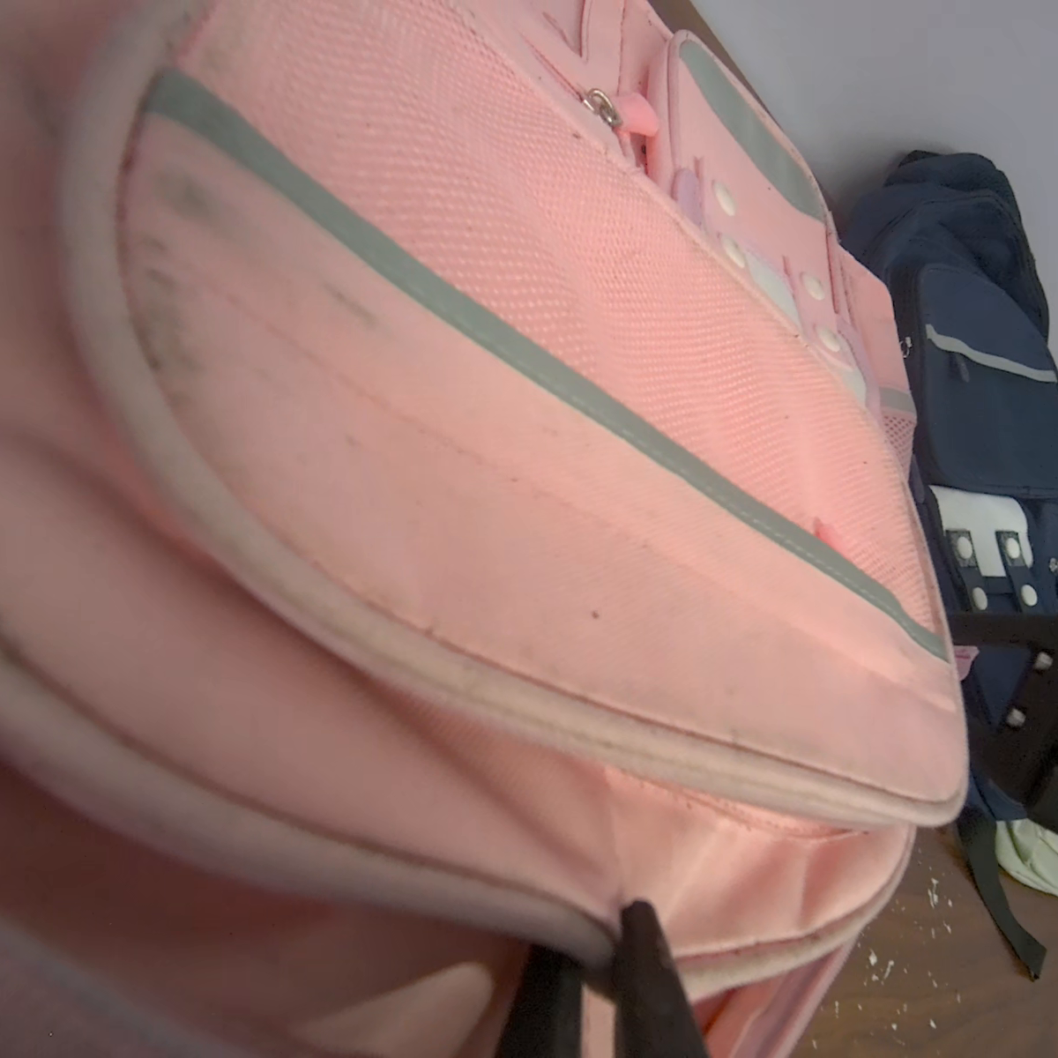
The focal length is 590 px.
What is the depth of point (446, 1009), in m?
0.08
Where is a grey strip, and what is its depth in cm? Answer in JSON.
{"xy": [180, 97], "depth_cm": 7.9}
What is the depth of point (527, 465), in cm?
9.7
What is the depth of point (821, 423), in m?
0.19
